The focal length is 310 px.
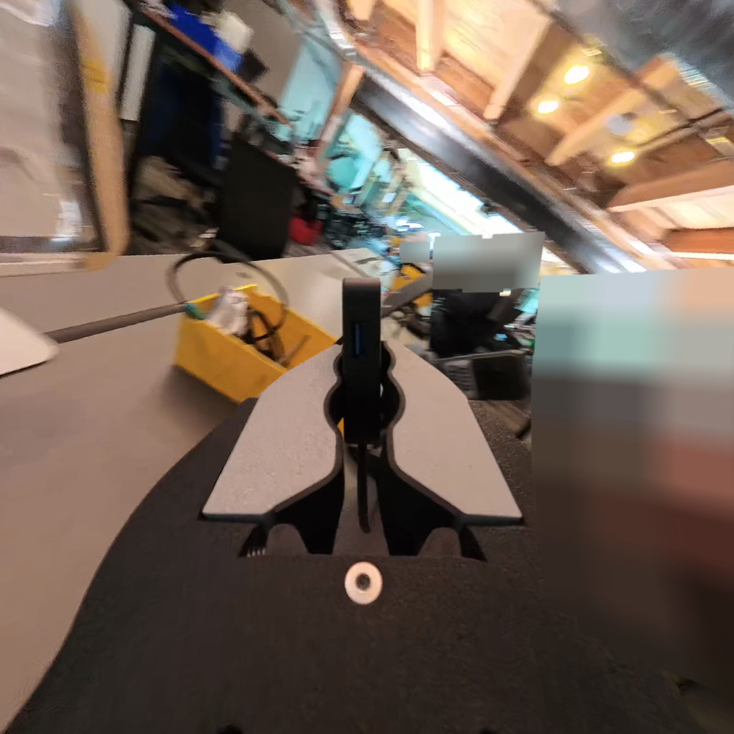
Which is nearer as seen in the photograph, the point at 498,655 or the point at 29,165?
the point at 498,655

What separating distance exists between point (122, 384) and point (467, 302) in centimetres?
211.1

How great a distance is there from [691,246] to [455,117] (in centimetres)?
404.5

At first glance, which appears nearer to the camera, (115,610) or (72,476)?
(115,610)

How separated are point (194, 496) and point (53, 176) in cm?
38.9

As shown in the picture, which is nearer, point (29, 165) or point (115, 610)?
point (115, 610)

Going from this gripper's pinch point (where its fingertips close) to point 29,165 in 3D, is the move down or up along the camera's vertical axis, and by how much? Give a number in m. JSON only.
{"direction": "up", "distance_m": 0.165}

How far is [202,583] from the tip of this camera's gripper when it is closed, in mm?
107

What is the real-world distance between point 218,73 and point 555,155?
200.72 inches

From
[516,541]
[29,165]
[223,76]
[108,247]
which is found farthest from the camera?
[223,76]

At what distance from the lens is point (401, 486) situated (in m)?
0.070

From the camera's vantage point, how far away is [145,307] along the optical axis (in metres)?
0.532

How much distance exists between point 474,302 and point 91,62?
6.974ft

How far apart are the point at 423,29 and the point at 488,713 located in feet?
19.276

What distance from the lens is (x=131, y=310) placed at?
0.507 m

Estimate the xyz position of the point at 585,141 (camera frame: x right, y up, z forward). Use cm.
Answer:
(281.9, 291.2, 397.3)

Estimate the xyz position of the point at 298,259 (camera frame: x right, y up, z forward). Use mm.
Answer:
(-315, 492, 1412)

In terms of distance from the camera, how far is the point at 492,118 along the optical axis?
4.777 metres

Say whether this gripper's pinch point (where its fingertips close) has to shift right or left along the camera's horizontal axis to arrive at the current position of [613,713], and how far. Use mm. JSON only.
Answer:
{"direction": "right", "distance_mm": 31}

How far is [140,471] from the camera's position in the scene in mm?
325

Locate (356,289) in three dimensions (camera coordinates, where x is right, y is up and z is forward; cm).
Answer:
(-0.3, 2.5, 10.1)

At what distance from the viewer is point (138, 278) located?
58.3cm

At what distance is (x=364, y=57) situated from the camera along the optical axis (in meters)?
4.868

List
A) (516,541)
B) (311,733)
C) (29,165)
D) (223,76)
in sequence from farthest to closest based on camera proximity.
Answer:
1. (223,76)
2. (29,165)
3. (516,541)
4. (311,733)

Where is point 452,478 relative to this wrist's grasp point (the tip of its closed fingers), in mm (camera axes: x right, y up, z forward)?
(21, -34, -73)

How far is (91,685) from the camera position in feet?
0.128

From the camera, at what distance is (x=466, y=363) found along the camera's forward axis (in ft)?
0.993
